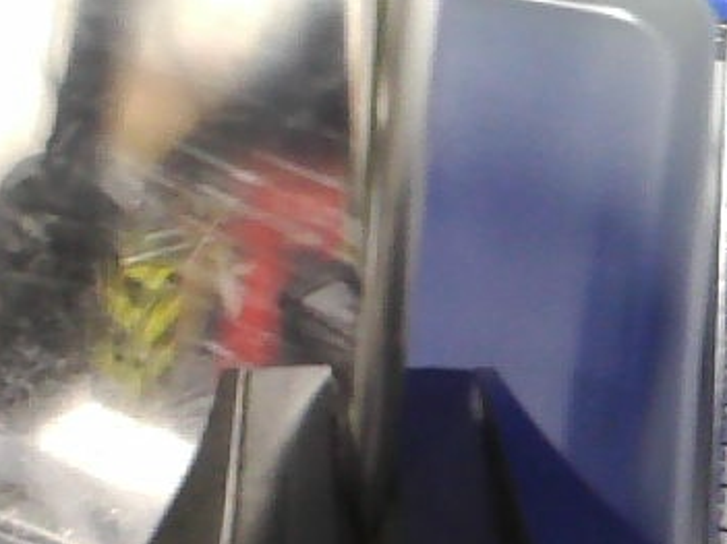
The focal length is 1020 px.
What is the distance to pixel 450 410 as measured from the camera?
10.9 cm

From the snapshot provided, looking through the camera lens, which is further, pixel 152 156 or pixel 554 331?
pixel 554 331

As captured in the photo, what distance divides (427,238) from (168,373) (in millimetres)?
118

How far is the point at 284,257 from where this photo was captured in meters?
0.16

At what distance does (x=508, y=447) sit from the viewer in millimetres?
100

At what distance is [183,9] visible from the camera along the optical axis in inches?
4.85

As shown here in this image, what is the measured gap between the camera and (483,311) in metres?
0.27

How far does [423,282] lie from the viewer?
28.0cm

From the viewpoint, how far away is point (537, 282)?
0.28 m

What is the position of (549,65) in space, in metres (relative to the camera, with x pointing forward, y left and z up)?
(0.311, -0.058, 0.064)

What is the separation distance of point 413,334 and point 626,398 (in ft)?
0.18

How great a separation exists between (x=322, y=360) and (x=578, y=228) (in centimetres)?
11.7

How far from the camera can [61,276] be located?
6.19 inches

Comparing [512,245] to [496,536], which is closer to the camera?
[496,536]

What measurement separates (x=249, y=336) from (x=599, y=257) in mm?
127

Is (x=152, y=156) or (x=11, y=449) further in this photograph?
(x=11, y=449)

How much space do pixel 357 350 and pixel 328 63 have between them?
3.3 centimetres

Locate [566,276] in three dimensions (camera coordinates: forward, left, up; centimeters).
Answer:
(27.7, -5.5, -0.1)

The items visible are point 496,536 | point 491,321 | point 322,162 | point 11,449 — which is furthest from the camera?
point 491,321

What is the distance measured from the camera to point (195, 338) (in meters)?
0.18

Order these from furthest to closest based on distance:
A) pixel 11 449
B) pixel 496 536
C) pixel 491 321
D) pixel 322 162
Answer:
pixel 491 321, pixel 11 449, pixel 322 162, pixel 496 536

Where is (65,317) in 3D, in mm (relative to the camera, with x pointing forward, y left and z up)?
(160, 46, -7)
